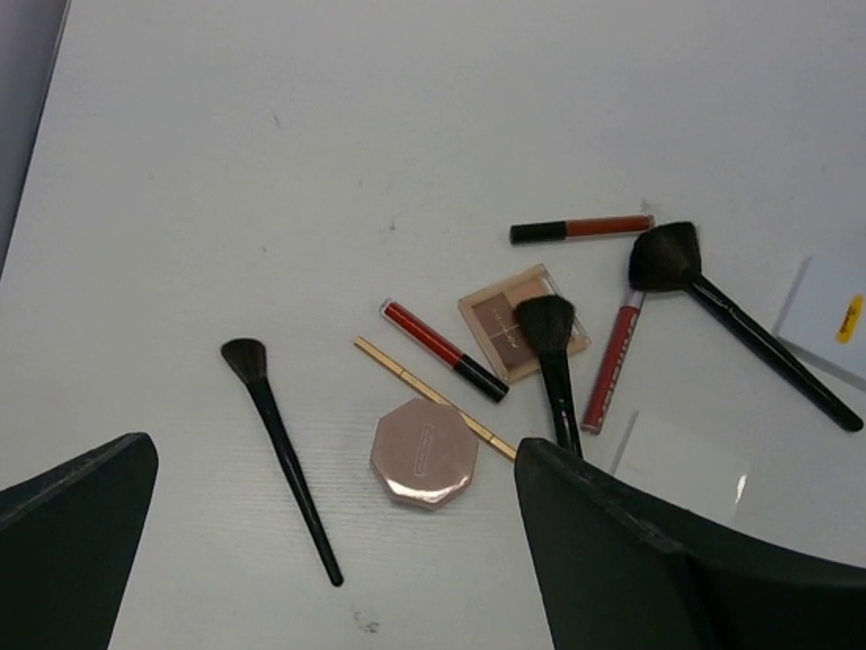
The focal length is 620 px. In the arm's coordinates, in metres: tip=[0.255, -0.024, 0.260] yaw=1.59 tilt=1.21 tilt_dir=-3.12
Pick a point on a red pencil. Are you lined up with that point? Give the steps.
Red pencil: pixel (620, 339)
Going straight down, the gripper lands at: (357, 533)
Offset right in the image ~ 0.176 m
Offset up in the image ~ 0.125 m
Image right, in the arm's axes = (cos(yaw), sin(yaw)) = (cos(1.59), sin(1.59)) = (-0.019, 1.000)
Image up, in the arm's axes = (-sin(yaw), cos(yaw)) = (-1.000, -0.019)
Move = offset right * image right + offset up * image up = 0.176 * (-0.019, 1.000) + 0.125 * (-1.000, -0.019) = (-0.128, 0.174) m
Goal = tip + move = (0.255, -0.024) + (-0.128, 0.174) = (0.127, 0.150) m
Length of the move = sqrt((-0.128)**2 + 0.174**2) = 0.216 m
Lined up (within 0.02 m)? 0.216 >= 0.02, so no
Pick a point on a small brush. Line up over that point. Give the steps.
Small brush: pixel (243, 352)
Going straight down, the gripper lands at: (357, 533)
Offset right in the image ~ -0.076 m
Offset up in the image ~ 0.117 m
Image right, in the arm's axes = (cos(yaw), sin(yaw)) = (cos(1.59), sin(1.59)) = (-0.019, 1.000)
Image up, in the arm's axes = (-sin(yaw), cos(yaw)) = (-1.000, -0.019)
Move = offset right * image right + offset up * image up = -0.076 * (-0.019, 1.000) + 0.117 * (-1.000, -0.019) = (-0.116, -0.078) m
Goal = tip + move = (0.255, -0.024) + (-0.116, -0.078) = (0.139, -0.102) m
Length of the move = sqrt((-0.116)**2 + (-0.078)**2) = 0.140 m
Lined up to begin with (within 0.02 m)? 0.140 >= 0.02, so no
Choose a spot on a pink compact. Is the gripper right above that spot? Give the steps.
Pink compact: pixel (424, 449)
Going straight down, the gripper lands at: (357, 533)
Offset right in the image ~ 0.041 m
Offset up in the image ~ 0.047 m
Image right, in the arm's axes = (cos(yaw), sin(yaw)) = (cos(1.59), sin(1.59)) = (-0.019, 1.000)
Image up, in the arm's axes = (-sin(yaw), cos(yaw)) = (-1.000, -0.019)
Move = offset right * image right + offset up * image up = 0.041 * (-0.019, 1.000) + 0.047 * (-1.000, -0.019) = (-0.048, 0.040) m
Goal = tip + move = (0.255, -0.024) + (-0.048, 0.040) = (0.207, 0.016) m
Length of the move = sqrt((-0.048)**2 + 0.040**2) = 0.062 m
Lined up (within 0.02 m)? 0.062 >= 0.02, so no
